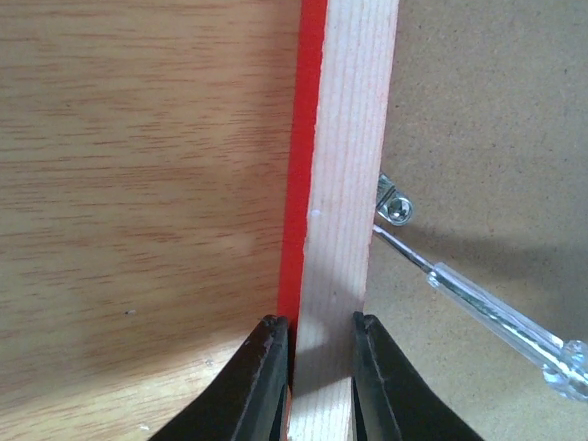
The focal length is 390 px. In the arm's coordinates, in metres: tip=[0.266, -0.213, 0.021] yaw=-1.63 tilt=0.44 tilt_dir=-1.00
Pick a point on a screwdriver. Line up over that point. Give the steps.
Screwdriver: at (576, 371)
Spot straight below the gripper: (319, 336)
Gap right in the picture ≈ 0.053 m
Gap up in the picture ≈ -0.005 m
Picture right, in the arm's axes = (cos(yaw), sin(yaw)) = (cos(-1.63), sin(-1.63)) = (-0.059, -0.998)
Picture up, in the arm's axes = (-sin(yaw), cos(yaw)) = (0.998, -0.059)
Move = gap right × picture right + gap up × picture up = 0.053 × (-0.059, -0.998) + (-0.005) × (0.998, -0.059) = (-0.008, -0.053) m
Goal = tip + move = (0.266, -0.213) + (-0.008, -0.053) = (0.258, -0.266) m
Length of the move = √((-0.008)² + (-0.053)²) = 0.054 m
Already lined up (within 0.02 m)? 0.054 ≥ 0.02, so no
